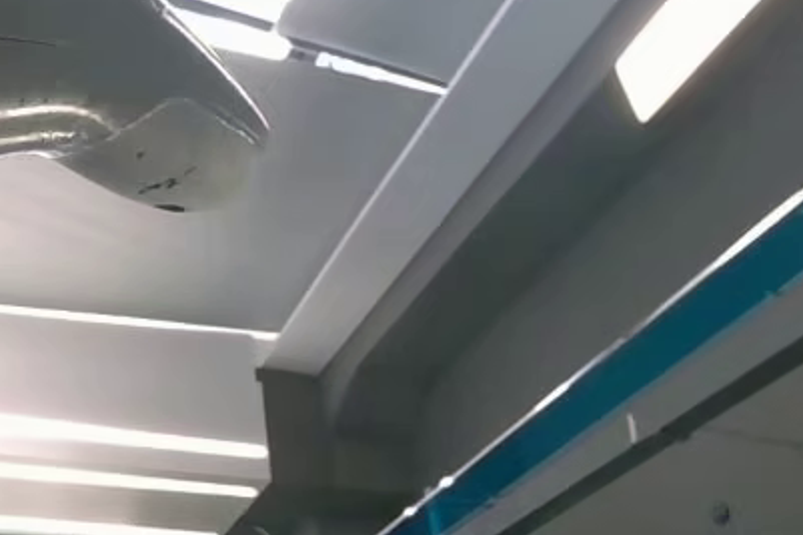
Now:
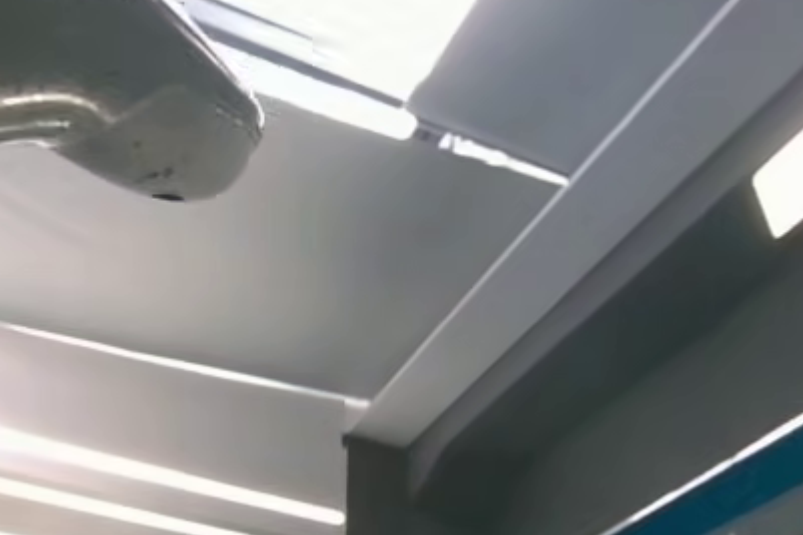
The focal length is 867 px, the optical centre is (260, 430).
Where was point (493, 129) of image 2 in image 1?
[368, 44]
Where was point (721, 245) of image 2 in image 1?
[597, 135]
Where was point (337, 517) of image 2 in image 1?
[260, 451]
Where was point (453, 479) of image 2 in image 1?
[369, 400]
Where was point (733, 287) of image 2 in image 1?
[613, 179]
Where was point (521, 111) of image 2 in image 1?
[393, 22]
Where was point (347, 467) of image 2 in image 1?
[263, 401]
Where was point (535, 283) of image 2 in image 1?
[426, 196]
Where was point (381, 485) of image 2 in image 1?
[299, 414]
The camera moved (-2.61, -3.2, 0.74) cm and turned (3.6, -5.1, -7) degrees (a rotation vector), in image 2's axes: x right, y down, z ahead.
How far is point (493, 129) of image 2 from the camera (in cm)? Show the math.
Same point in image 1: (368, 44)
Lens distortion: small
Without the rotation = (368, 44) rotated by (-3.6, 5.1, 7) degrees = (486, 122)
Parallax in x = 486 − 493 = -7 px, too small to triangulate
Depth by eye ≈ 306.8 cm
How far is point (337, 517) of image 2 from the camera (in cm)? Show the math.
Same point in image 1: (260, 451)
Lens distortion: small
Without the rotation = (260, 451) rotated by (-3.6, 5.1, 7) degrees = (331, 510)
Parallax in y = 510 − 517 = -7 px, too small to triangulate
Depth by eye ≈ 396.6 cm
